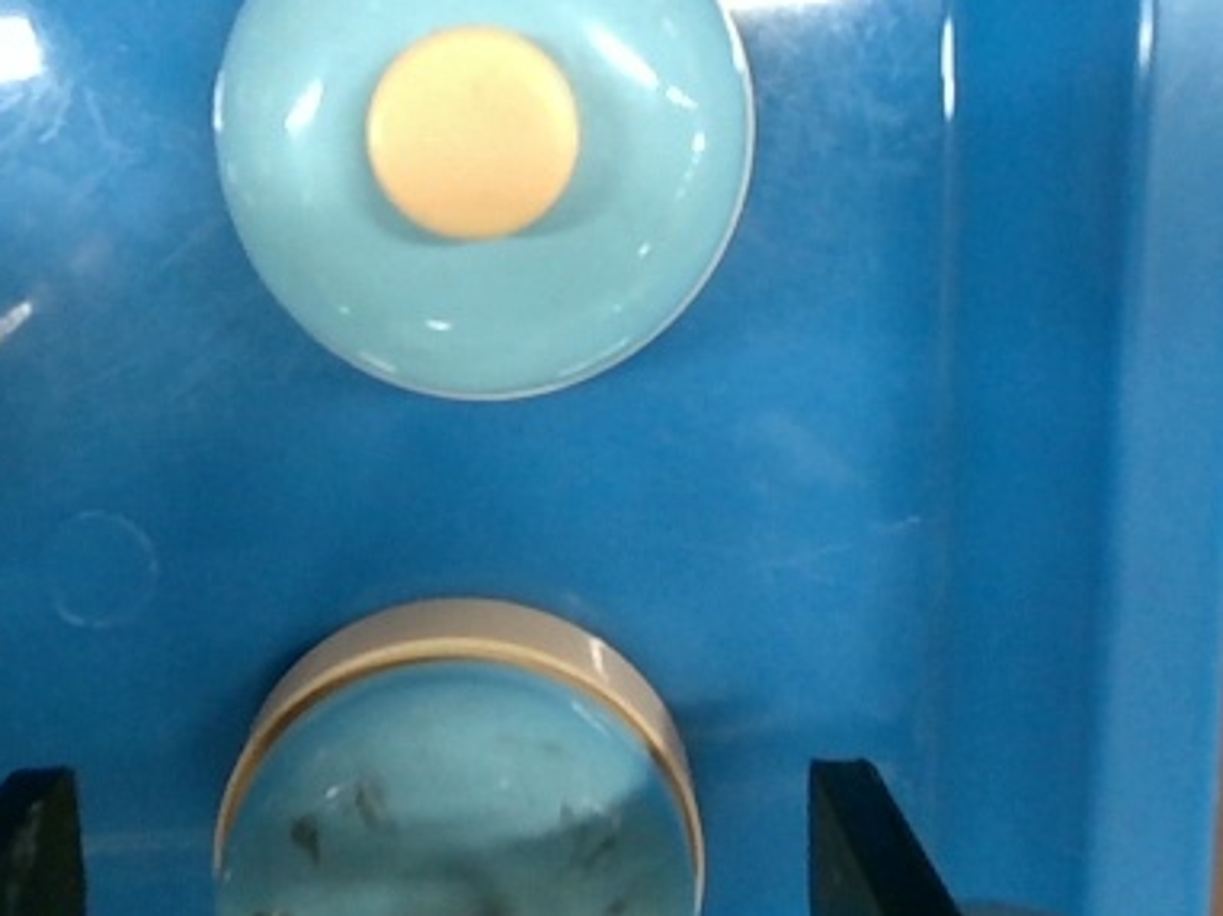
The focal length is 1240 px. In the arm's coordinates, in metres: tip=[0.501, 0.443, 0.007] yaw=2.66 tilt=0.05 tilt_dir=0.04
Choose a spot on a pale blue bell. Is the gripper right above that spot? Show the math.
Pale blue bell: pixel (465, 856)
Going straight down, the gripper lands at: (444, 786)
Gap right in the picture ~ 0.005 m
Gap up in the picture ~ 0.007 m (as if seen from straight overhead; perspective puts the point's pixel below the landing spot)
Picture right, in the arm's axes = (cos(yaw), sin(yaw)) = (cos(2.66), sin(2.66)) = (-0.886, 0.463)
Picture up, in the arm's axes = (-sin(yaw), cos(yaw)) = (-0.463, -0.886)
Move = gap right * picture right + gap up * picture up = 0.005 * (-0.886, 0.463) + 0.007 * (-0.463, -0.886) = (-0.008, -0.004) m
Target = tip + move = (0.501, 0.443) + (-0.008, -0.004) = (0.493, 0.439) m
Length of the move = sqrt((-0.008)**2 + (-0.004)**2) = 0.009 m
Lined up (within 0.02 m)? 0.009 < 0.02, so yes
